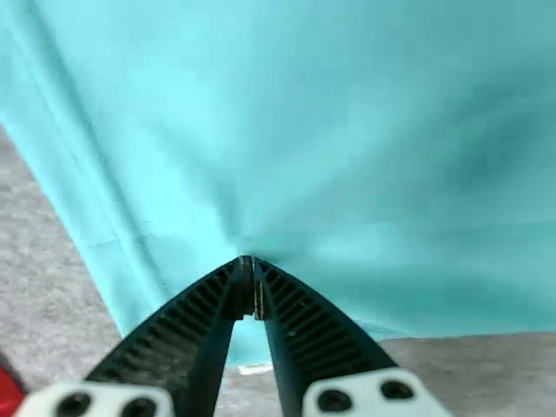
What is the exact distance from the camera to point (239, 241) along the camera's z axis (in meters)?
0.14

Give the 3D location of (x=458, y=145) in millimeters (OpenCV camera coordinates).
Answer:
(58, -18, 121)

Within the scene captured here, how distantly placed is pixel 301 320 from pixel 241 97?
0.06 meters

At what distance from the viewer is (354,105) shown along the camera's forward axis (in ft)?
0.38

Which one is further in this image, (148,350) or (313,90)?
(313,90)

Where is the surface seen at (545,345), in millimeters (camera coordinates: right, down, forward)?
(122, 63, 174)

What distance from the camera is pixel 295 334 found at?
93mm

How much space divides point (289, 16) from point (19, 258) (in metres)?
0.12

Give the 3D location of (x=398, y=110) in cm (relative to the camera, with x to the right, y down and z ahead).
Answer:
(3.8, -2.7, 11.7)

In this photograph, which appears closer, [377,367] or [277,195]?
[377,367]

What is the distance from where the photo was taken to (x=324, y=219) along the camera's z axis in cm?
13.3

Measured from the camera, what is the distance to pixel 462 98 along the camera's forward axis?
0.12 metres

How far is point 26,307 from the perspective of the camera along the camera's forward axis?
156mm

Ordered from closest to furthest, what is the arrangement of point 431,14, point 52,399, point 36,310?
1. point 52,399
2. point 431,14
3. point 36,310

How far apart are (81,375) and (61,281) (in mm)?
58

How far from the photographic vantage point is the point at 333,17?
0.344 feet

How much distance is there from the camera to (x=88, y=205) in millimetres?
130

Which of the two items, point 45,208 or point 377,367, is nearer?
point 377,367

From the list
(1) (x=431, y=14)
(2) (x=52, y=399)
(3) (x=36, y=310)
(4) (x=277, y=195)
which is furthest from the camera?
(3) (x=36, y=310)

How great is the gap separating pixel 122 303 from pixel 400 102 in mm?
121

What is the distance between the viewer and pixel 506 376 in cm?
18.5

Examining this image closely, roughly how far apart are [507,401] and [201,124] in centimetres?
20.2

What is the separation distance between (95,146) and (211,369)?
0.07m
